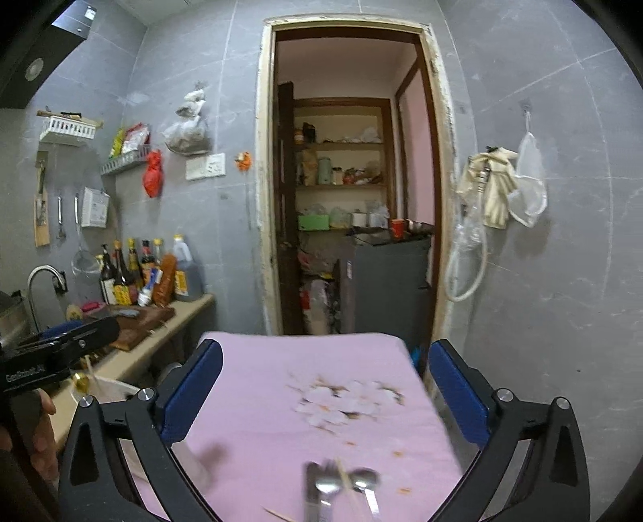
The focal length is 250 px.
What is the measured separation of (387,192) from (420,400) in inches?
75.04

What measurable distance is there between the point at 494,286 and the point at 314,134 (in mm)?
1875

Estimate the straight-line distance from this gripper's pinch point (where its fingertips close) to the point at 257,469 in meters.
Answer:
0.266

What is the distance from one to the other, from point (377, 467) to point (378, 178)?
216.5cm

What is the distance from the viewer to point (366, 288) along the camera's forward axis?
1283mm

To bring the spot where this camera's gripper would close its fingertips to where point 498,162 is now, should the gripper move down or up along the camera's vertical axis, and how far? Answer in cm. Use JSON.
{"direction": "up", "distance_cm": 36.9}

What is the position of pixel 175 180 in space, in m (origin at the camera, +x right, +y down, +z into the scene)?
(-0.598, -0.364, 0.819)

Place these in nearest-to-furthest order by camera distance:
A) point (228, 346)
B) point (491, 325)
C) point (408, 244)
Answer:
point (228, 346) < point (491, 325) < point (408, 244)

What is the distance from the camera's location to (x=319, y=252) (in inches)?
85.48

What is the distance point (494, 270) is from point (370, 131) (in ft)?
5.666

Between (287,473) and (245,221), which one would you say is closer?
(287,473)

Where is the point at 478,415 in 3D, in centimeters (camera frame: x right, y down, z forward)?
(5.4, 5.0, 6.3)

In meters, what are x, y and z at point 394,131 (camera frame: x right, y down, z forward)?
(0.616, -1.203, 1.821)

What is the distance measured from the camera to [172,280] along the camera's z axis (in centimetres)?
79.8

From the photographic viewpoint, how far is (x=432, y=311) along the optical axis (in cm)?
103.9

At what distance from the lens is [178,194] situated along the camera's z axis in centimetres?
83.2

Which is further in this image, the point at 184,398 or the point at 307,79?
the point at 307,79

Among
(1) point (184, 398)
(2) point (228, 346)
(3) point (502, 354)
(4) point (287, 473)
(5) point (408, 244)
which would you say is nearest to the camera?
(1) point (184, 398)

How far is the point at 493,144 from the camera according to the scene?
64.3 cm

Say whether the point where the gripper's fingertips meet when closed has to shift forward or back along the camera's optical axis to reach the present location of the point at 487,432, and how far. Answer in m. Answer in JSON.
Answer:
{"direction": "back", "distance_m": 0.074}

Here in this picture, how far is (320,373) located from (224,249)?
0.632 m

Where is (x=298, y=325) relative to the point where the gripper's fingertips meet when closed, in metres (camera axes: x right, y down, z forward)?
(-0.181, 0.363, 1.657)

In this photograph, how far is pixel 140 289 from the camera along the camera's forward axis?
816 millimetres

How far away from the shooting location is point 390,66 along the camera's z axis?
149.3 centimetres

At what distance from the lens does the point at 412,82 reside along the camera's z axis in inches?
50.16

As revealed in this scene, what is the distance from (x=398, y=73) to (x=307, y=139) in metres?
1.009
